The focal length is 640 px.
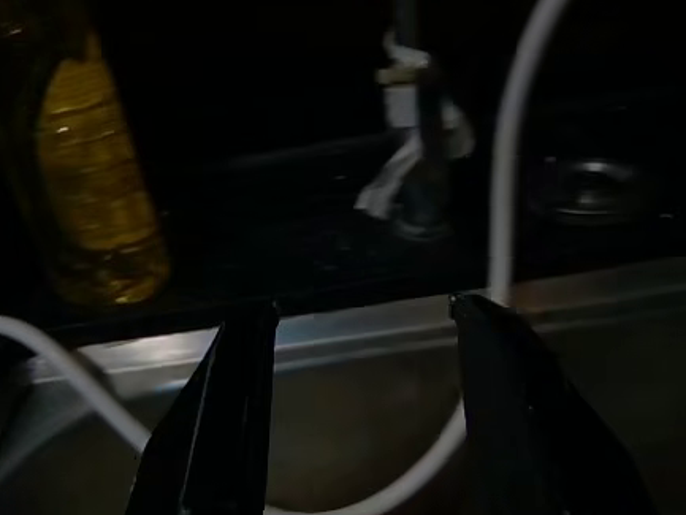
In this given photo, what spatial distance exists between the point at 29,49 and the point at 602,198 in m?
0.342

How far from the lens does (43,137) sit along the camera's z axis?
0.356 metres

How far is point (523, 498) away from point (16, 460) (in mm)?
331

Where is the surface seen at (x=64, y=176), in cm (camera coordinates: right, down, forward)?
(-16.7, -4.8, 36.6)

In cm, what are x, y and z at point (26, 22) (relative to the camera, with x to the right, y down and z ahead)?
(-16.7, -12.3, 31.5)

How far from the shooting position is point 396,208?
0.405m

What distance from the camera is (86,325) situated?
37.8 cm

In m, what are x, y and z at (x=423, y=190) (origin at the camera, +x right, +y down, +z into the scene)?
(0.044, -0.037, 0.345)

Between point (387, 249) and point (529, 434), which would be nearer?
point (529, 434)

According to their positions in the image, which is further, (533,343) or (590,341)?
(590,341)

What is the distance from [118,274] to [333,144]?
16.3 centimetres

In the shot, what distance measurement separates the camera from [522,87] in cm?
29.2

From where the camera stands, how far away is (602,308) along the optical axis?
0.354 m

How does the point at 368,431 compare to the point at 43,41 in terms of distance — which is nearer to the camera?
the point at 43,41

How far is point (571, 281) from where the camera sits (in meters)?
0.361

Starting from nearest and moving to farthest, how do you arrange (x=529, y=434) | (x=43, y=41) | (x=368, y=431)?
(x=529, y=434), (x=43, y=41), (x=368, y=431)

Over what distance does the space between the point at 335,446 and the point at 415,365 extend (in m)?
0.072

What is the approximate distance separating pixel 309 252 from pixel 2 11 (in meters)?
0.218

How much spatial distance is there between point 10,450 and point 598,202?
14.32 inches

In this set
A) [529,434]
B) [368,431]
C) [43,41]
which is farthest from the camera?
[368,431]

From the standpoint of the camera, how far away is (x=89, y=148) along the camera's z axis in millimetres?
355

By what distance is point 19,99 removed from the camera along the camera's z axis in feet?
1.134

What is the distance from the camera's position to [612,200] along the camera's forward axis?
15.14 inches
